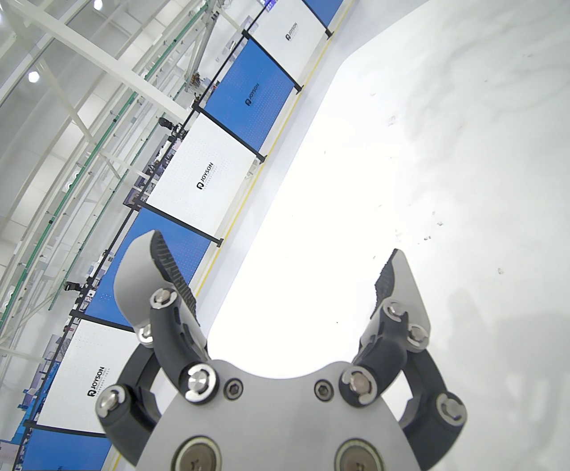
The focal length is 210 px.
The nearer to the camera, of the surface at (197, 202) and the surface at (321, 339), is the surface at (321, 339).
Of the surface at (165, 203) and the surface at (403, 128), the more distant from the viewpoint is the surface at (165, 203).
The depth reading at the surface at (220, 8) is 4.72 metres.
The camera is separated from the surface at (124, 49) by 4.39 metres.
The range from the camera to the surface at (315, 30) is 3.45 metres.
